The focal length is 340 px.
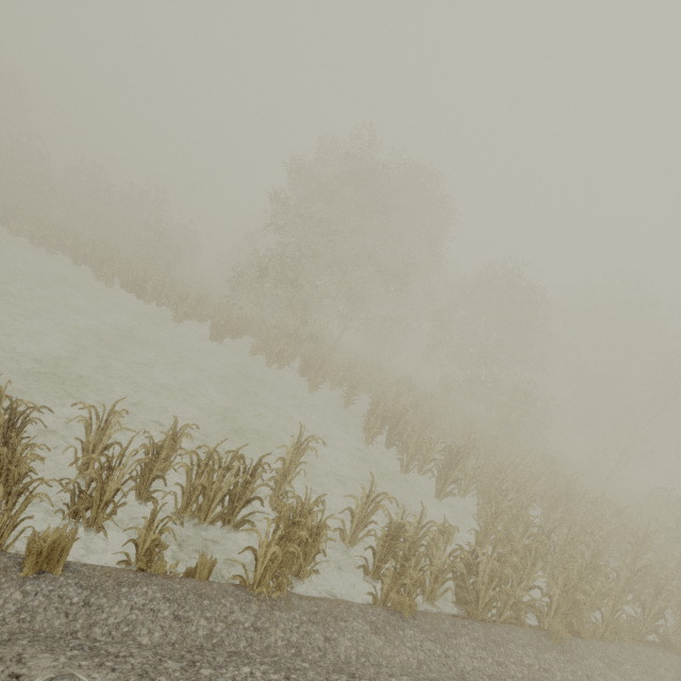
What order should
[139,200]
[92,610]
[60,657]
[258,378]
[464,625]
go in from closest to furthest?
1. [60,657]
2. [92,610]
3. [464,625]
4. [258,378]
5. [139,200]

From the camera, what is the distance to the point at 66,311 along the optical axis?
14.5 m

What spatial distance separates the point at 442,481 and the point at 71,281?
857 inches

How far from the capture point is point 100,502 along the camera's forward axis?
5336mm

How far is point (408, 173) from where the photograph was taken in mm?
23016

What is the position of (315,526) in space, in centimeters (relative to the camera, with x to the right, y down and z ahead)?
(-45, 336, 616)

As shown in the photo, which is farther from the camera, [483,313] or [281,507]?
[483,313]

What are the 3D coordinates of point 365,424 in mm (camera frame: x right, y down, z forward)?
(1067, 3563, 14523)

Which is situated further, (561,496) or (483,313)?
(483,313)

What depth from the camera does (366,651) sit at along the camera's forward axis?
15.5ft

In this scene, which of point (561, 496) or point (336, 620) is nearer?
point (336, 620)

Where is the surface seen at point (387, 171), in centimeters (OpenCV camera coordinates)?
(295, -1049, 2119)

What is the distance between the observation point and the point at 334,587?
260 inches

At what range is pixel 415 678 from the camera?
455 centimetres

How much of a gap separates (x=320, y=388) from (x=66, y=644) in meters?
15.0

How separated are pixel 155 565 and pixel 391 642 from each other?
11.6ft

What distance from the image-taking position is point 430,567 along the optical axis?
255 inches

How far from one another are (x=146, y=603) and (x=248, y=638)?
4.33 feet

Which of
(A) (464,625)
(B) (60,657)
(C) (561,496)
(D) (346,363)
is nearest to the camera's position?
(B) (60,657)

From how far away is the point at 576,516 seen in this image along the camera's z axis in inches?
466

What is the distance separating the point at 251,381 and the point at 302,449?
25.3ft

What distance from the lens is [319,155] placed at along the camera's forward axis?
2314cm
